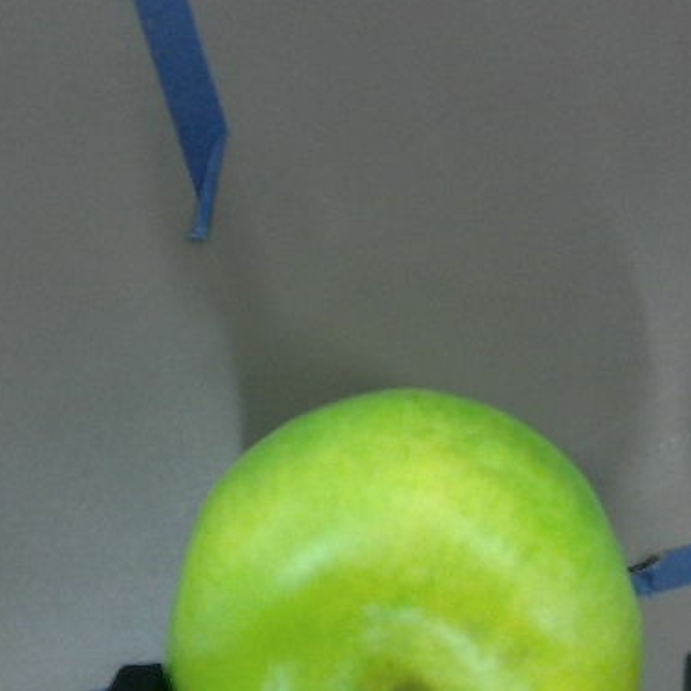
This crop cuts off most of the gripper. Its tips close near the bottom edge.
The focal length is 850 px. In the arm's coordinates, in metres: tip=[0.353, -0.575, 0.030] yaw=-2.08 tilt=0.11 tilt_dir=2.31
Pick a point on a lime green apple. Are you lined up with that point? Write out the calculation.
Lime green apple: at (408, 622)
Spot straight below the gripper: (419, 677)
Gap right in the image: about -0.003 m
Gap up in the image: about 0.028 m
Image right, in the arm's axes = (cos(yaw), sin(yaw)) = (cos(-2.08), sin(-2.08)) = (-0.487, -0.873)
Image up, in the arm's axes = (-sin(yaw), cos(yaw)) = (0.873, -0.487)
Move = gap right * image right + gap up * image up = -0.003 * (-0.487, -0.873) + 0.028 * (0.873, -0.487) = (0.026, -0.011) m
Goal = tip + move = (0.353, -0.575) + (0.026, -0.011) = (0.379, -0.586) m
Distance to move = sqrt(0.026^2 + (-0.011)^2) = 0.028 m
Lined up (within 0.02 m)? 0.028 >= 0.02, so no
